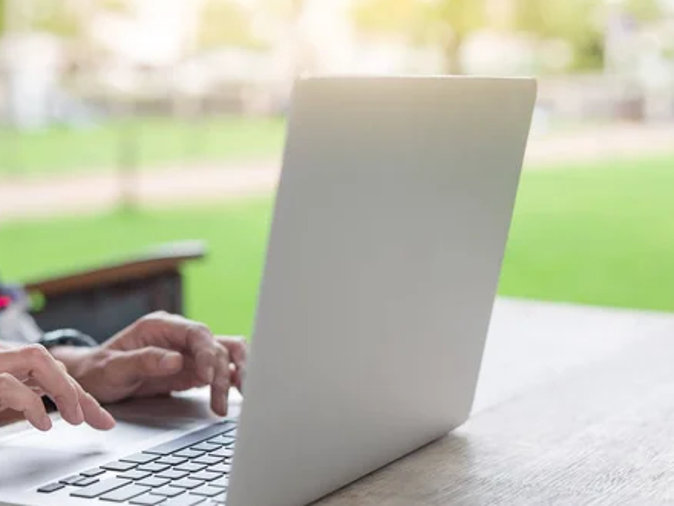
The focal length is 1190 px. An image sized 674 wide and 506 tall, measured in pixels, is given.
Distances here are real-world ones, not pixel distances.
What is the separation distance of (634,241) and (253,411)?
667 centimetres

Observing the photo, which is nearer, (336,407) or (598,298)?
(336,407)

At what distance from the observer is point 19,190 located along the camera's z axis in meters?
8.48

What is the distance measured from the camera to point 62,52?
9.17 metres

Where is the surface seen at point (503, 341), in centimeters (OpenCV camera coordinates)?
(19, 10, 135)

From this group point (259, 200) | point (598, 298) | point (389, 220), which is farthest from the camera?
point (259, 200)

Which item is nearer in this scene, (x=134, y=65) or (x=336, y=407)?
(x=336, y=407)

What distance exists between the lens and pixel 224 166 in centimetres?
978

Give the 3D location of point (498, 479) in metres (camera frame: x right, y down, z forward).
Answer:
(0.11, 0.16, 0.83)

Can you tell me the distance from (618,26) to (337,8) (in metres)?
1.50

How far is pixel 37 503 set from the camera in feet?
2.33

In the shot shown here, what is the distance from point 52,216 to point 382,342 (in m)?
7.41

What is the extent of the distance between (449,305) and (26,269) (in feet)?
19.4

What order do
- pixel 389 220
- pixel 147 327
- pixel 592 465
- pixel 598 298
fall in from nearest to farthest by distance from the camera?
pixel 389 220
pixel 592 465
pixel 147 327
pixel 598 298

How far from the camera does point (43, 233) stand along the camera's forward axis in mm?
7544

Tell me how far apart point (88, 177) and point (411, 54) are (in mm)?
3654

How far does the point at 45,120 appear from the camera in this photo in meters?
9.30

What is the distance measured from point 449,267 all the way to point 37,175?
867 centimetres

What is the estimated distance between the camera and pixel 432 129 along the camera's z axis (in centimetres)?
76

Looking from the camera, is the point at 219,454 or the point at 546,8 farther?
the point at 546,8

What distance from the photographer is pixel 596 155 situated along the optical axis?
313 inches

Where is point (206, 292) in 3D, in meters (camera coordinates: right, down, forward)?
(-0.68, 0.20, 6.19)

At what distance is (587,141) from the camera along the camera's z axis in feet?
25.8
